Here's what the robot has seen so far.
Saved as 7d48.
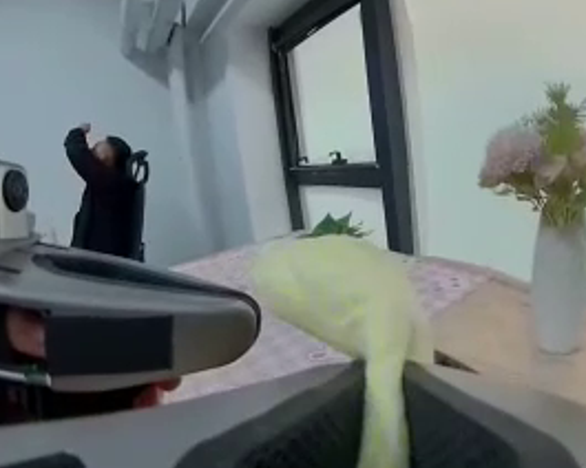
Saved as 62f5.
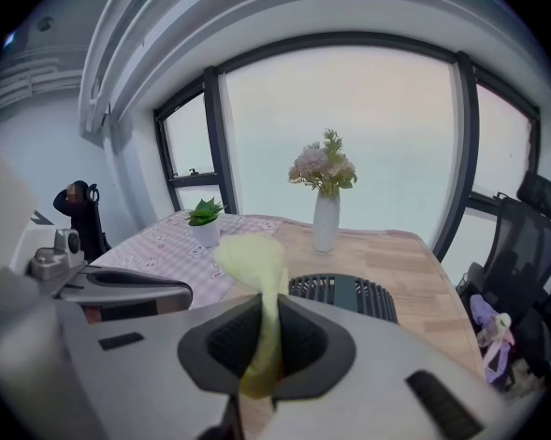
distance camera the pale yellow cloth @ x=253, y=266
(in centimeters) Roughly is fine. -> About 11 cm.
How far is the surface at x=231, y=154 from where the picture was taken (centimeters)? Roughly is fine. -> About 107 cm.
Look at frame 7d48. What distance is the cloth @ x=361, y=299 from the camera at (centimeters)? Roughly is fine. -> About 11 cm.
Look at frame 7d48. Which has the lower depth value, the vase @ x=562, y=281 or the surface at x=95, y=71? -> The vase @ x=562, y=281.
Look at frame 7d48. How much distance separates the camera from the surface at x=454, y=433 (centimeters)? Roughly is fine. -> About 7 cm.
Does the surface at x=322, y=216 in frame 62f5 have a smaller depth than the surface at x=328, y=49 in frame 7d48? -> Yes.
